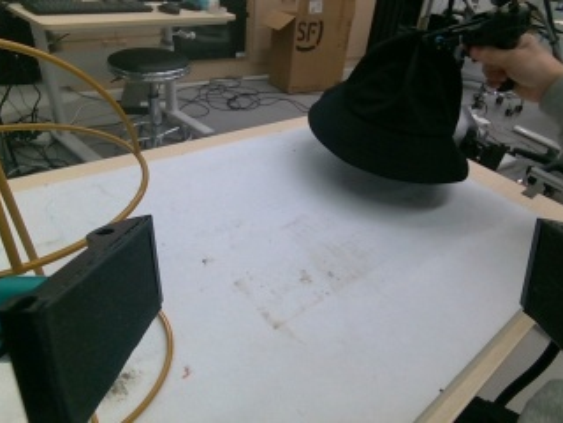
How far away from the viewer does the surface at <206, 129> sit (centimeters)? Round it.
It's roughly 205 cm from the lens.
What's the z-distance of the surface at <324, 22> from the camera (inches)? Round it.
Somewhere near 104 in.
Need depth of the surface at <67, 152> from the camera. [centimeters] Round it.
Around 186 cm.
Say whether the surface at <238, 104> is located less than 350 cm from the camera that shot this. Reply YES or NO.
YES
